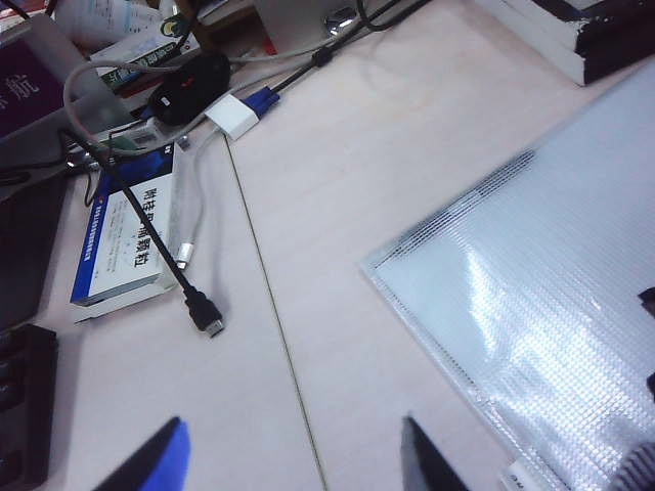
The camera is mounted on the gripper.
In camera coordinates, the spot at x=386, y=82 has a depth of 0.505 meters.
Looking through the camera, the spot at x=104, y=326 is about 0.427 meters away.
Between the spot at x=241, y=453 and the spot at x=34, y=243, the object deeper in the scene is the spot at x=34, y=243.
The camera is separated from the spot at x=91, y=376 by 0.398 meters.
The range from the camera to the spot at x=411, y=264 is 0.362 meters.
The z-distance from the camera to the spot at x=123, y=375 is 0.388 meters.
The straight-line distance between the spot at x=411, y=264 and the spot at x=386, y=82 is 0.240 meters.
